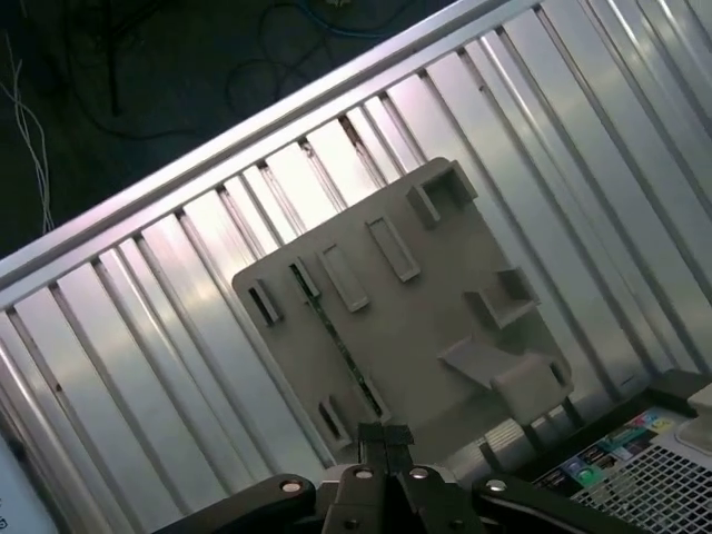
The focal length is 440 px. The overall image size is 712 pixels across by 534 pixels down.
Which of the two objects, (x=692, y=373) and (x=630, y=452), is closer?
(x=630, y=452)

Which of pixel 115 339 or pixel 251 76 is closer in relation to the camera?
pixel 115 339

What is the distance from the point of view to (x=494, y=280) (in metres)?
0.364

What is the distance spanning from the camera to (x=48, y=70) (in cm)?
115.1

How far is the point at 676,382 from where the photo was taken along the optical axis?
1.124 feet

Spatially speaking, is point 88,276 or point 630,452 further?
point 88,276

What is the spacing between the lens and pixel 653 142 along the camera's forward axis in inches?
14.95

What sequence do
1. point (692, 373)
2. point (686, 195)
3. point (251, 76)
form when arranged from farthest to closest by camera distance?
point (251, 76), point (686, 195), point (692, 373)

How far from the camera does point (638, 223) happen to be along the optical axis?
1.238ft

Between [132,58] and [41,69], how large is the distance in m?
0.243

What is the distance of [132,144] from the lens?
1149 millimetres

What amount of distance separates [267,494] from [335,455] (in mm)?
270

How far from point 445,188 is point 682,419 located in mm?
249

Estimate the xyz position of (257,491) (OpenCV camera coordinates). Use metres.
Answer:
(-0.023, 0.052, 0.105)

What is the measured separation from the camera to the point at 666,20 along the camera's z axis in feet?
1.256

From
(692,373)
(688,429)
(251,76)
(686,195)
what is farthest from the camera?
(251,76)

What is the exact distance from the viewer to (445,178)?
35.0 centimetres

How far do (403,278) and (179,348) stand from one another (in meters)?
0.192

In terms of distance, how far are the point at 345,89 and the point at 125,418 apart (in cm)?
33.1

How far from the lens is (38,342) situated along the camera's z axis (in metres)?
0.359

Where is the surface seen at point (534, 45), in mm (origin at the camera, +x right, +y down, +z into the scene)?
(157, -199, 380)

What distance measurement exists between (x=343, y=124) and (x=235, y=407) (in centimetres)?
25.5

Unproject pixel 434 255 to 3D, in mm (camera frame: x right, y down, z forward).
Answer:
(66, -15, 363)
